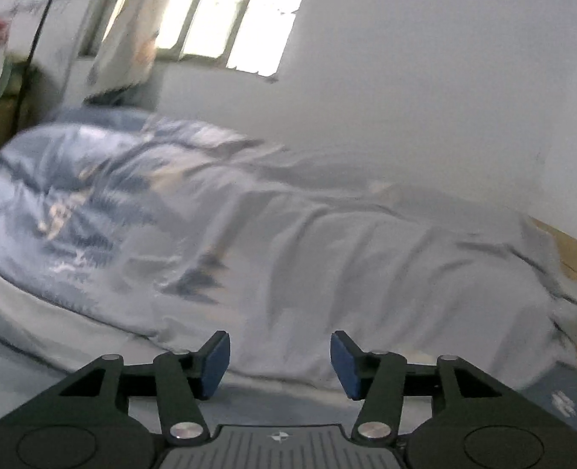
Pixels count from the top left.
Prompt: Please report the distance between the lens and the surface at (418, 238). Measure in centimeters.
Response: 71.7 cm

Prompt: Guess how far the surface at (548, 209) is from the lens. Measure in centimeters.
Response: 93.9 cm

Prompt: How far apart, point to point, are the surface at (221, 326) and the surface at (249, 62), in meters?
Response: 1.058 m

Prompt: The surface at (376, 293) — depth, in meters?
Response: 0.625 m

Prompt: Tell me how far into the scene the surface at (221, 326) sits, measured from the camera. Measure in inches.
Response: 19.6 in

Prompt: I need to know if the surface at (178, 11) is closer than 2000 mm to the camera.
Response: yes

